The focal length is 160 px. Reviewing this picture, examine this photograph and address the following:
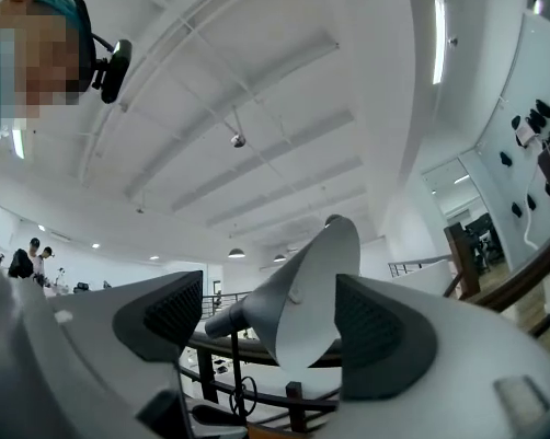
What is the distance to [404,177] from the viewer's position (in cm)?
218.0

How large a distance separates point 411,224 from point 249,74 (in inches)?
153.84

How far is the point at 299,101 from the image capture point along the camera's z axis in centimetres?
234.9

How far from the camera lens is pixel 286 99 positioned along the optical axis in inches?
89.60

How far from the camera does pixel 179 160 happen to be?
304.7cm

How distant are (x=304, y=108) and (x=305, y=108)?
22 mm

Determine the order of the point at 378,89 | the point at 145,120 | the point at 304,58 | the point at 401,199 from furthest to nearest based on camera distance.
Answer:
the point at 401,199, the point at 145,120, the point at 304,58, the point at 378,89

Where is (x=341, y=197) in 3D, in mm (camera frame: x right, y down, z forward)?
(2207, -691, 5291)

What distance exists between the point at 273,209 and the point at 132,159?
4110mm

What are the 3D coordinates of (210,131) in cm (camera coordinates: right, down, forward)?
(-115.9, -156.5, 259.8)

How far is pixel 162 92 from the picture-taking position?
170.8 centimetres

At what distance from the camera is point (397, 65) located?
83.1 cm

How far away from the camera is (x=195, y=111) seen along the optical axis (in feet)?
7.161

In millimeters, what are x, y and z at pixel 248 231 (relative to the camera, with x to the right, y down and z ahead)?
(-1020, 470, 6291)

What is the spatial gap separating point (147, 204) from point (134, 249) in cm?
162.3

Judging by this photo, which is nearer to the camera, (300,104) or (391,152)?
(391,152)

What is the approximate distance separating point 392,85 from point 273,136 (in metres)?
2.286

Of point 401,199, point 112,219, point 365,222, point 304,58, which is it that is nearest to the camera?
point 304,58

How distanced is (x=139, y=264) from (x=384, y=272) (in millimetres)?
8804

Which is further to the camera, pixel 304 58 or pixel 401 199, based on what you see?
pixel 401 199

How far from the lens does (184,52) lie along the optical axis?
125.9 cm

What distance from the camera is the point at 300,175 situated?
4198 millimetres
